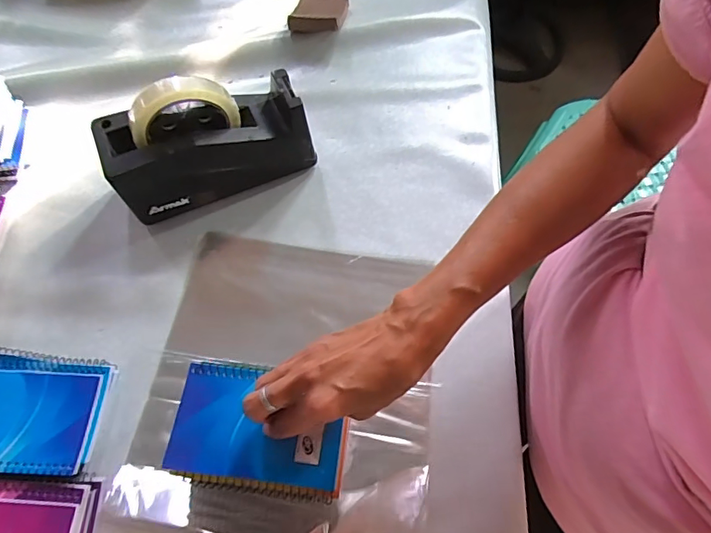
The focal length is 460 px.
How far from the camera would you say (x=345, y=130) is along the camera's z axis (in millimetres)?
554

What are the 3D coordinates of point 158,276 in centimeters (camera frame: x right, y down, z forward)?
(-20.4, 1.0, 47.3)

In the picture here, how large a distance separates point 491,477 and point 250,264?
0.303 meters

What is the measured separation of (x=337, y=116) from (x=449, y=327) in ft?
1.156

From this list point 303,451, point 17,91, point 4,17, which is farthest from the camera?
point 4,17

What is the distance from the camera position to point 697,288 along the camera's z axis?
210 millimetres

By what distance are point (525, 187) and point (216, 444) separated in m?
0.301

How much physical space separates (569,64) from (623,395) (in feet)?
5.992

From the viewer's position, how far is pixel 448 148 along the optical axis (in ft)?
1.790

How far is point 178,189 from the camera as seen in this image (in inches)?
18.22

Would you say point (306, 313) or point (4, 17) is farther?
point (4, 17)

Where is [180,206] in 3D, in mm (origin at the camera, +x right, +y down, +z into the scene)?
(-184, -63, 482)

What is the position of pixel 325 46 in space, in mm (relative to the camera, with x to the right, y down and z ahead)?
(-40, -290, 604)

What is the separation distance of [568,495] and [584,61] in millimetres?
1832

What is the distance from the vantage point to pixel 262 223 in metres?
0.497

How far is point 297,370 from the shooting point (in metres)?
0.305

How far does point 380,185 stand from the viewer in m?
0.522

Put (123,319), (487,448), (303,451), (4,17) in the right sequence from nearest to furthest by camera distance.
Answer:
1. (303,451)
2. (487,448)
3. (123,319)
4. (4,17)

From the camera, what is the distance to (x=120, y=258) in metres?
0.480

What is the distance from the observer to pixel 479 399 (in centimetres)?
42.5

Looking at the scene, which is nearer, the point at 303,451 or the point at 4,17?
the point at 303,451

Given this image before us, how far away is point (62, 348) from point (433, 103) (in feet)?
1.609

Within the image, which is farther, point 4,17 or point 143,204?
point 4,17
